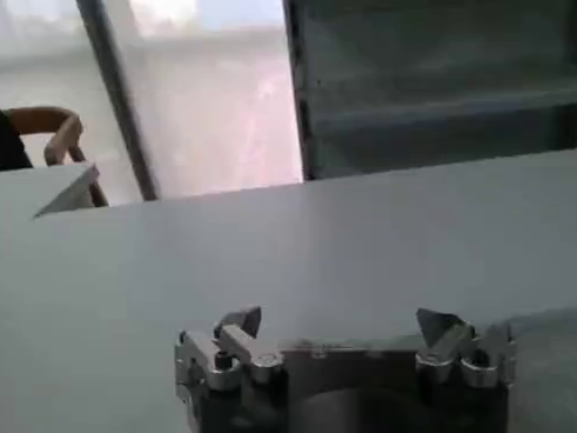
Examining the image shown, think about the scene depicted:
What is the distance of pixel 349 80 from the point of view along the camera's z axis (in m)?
1.271

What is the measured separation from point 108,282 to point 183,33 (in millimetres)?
1318

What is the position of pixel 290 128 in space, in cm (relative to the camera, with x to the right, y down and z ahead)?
(1.3, -35.0, 156.5)

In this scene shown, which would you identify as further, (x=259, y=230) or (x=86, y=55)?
(x=86, y=55)

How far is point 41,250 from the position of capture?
422 millimetres

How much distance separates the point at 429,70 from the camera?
126.0 cm

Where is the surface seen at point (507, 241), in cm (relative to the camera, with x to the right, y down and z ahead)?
(18.6, 2.2, 31.6)

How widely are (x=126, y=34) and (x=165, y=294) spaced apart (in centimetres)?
142.0

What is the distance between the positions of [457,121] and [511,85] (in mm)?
275

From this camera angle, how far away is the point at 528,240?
313mm

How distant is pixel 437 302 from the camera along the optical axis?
266mm

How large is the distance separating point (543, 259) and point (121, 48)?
5.169 feet

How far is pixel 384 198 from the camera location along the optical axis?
16.50 inches

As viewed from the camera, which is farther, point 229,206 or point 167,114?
point 167,114

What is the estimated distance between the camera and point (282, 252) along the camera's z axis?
35.4 centimetres

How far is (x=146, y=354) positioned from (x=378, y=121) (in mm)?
824

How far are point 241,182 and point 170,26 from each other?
2.080 feet

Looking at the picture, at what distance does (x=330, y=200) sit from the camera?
1.414ft

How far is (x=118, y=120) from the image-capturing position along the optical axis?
5.187 feet

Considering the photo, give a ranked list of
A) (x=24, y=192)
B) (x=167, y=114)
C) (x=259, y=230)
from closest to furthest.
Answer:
(x=259, y=230) < (x=24, y=192) < (x=167, y=114)

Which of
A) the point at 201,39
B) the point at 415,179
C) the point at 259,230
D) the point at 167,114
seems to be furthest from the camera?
the point at 167,114

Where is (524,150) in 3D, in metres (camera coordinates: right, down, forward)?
(0.856, -0.241, 1.341)

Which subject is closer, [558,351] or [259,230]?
[558,351]
